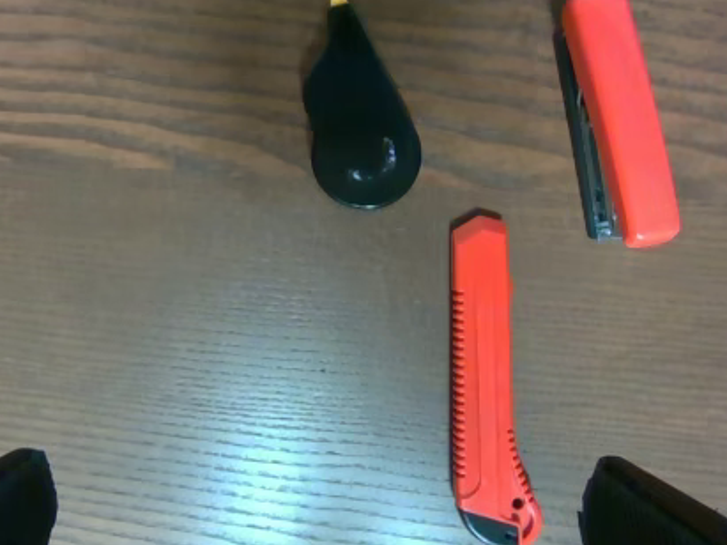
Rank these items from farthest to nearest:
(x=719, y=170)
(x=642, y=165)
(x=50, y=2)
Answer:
(x=719, y=170) → (x=50, y=2) → (x=642, y=165)

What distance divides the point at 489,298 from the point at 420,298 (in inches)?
1.20

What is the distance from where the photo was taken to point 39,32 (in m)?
0.249

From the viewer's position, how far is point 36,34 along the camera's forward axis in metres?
0.249

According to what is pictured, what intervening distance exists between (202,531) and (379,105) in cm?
21.2

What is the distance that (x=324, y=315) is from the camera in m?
0.264

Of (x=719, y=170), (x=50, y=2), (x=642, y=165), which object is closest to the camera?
(x=642, y=165)

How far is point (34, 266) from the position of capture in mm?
254

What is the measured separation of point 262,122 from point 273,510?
18.0 centimetres

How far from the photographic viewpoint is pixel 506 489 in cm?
25.8

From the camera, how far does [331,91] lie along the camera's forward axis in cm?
24.1

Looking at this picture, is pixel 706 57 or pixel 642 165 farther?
pixel 706 57

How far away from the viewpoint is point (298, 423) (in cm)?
26.6

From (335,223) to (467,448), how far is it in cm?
11.6

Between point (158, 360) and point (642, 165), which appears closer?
point (642, 165)

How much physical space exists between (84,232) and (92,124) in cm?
4.9

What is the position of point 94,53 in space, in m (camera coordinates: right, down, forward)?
(-0.122, -0.099, 0.251)

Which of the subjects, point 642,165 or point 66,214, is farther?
point 66,214

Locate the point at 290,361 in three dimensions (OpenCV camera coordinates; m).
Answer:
(-0.034, 0.041, 0.264)

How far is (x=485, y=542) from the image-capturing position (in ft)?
0.851

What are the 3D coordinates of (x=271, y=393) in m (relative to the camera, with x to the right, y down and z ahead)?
(-0.043, 0.056, 0.264)

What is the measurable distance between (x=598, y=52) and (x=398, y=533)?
8.88 inches

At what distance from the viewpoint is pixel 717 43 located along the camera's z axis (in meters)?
0.268
